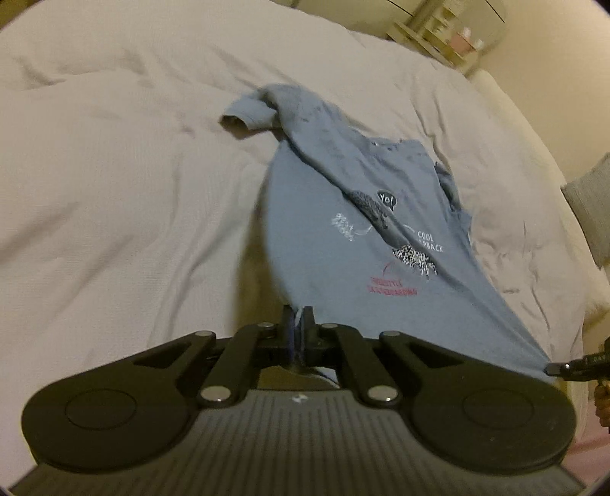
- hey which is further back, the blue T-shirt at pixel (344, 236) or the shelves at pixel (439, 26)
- The shelves
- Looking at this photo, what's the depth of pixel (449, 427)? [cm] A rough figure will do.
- 5 centimetres
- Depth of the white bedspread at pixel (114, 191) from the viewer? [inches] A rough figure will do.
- 10 inches
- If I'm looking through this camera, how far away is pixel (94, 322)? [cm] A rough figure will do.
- 19 centimetres
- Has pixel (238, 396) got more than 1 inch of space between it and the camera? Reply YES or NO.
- YES
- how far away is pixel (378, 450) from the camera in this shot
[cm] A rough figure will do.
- 5 centimetres
